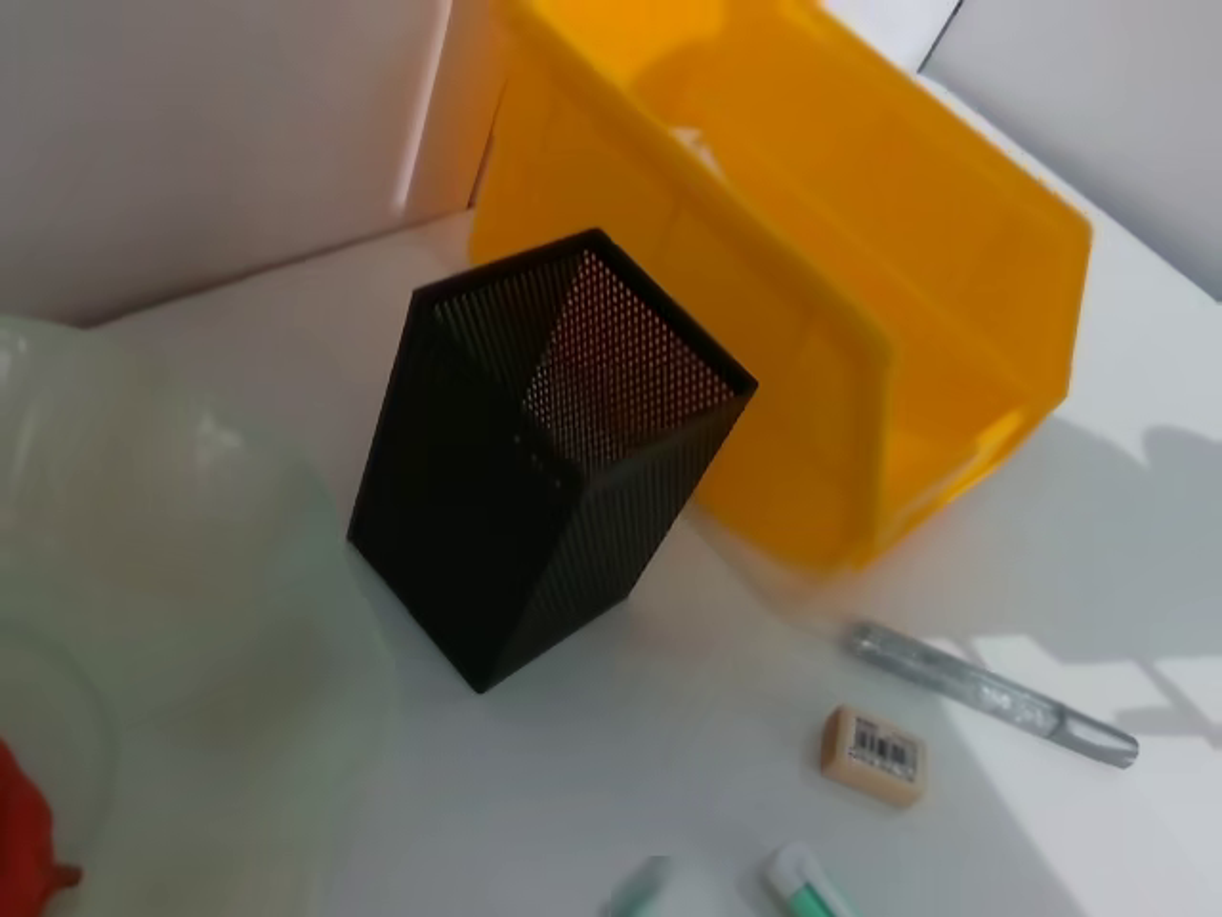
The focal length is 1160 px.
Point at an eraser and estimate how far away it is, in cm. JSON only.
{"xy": [877, 751], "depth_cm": 38.5}
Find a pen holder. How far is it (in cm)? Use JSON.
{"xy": [545, 449], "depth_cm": 29.1}
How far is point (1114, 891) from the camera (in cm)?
39.7
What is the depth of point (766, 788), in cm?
37.8
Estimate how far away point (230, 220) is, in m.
0.419
